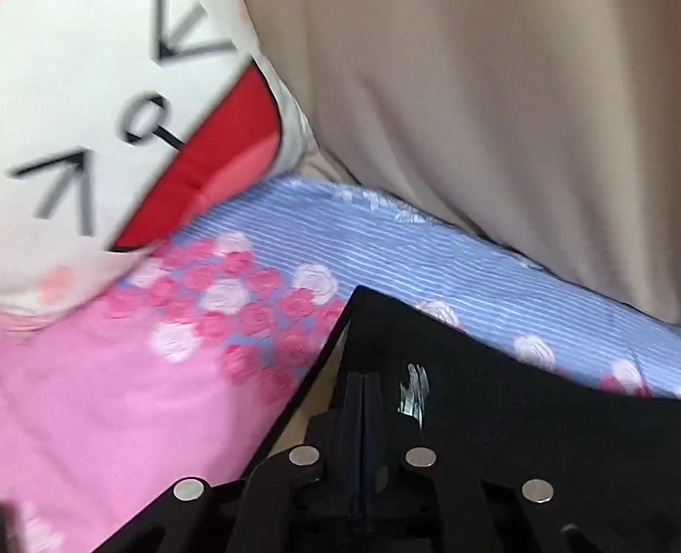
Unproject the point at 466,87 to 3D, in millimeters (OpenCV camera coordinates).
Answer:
(85, -132, 224)

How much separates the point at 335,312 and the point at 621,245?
9.91 inches

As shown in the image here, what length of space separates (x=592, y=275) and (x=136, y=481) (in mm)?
411

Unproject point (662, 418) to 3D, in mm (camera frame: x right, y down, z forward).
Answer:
(273, 121, 212)

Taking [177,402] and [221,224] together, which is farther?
[221,224]

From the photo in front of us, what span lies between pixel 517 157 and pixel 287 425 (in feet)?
0.81

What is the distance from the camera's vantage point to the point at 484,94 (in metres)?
0.22

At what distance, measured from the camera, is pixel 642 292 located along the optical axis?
0.918 feet

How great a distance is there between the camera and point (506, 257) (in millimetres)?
345

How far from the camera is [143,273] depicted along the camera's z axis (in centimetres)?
30.3

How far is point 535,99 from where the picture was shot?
202mm

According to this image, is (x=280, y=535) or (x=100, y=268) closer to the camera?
(x=280, y=535)

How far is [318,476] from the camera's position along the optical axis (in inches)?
3.03

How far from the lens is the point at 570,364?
26.6 cm

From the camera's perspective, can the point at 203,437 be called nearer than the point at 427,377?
Yes

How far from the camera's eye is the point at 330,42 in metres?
0.25

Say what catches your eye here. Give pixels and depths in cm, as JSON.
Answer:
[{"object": "small silvery-white logo", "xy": [414, 389], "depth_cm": 23.6}, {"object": "cat cushion", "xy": [81, 134], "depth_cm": 19.0}]

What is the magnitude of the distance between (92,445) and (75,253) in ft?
0.46
